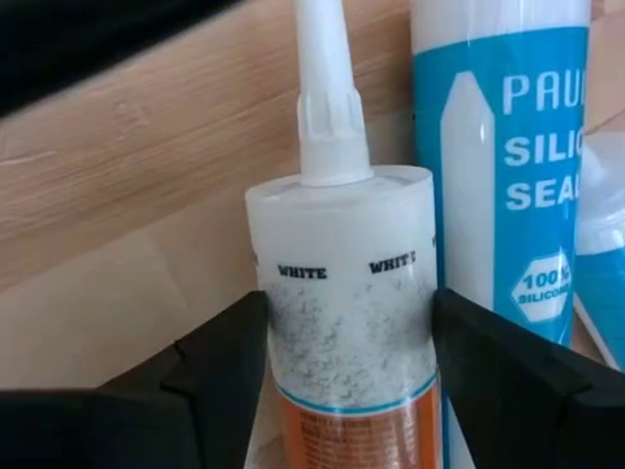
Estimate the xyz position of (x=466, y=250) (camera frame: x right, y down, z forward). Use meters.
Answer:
(0.046, 0.005, 0.125)

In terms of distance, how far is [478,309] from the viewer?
9.1cm

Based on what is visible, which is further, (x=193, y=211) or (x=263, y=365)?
(x=193, y=211)

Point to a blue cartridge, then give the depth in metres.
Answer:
[505, 171], 0.114 metres

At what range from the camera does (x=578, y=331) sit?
20.5cm

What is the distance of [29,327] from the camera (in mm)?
116

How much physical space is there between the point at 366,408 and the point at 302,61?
0.276 ft

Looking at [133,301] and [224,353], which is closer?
[224,353]

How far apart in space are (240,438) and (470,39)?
109mm

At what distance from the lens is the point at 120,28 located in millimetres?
108

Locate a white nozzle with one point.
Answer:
(332,124)

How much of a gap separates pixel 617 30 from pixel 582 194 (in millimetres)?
83

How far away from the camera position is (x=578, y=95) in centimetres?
11.2

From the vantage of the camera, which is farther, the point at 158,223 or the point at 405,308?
the point at 158,223

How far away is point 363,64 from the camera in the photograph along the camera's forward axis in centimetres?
13.5

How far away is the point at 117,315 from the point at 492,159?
11.6cm

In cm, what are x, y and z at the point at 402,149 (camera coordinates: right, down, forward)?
(3.1, -3.0, 14.7)

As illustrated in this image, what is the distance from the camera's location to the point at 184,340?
0.250 feet

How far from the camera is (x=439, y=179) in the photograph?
0.412ft
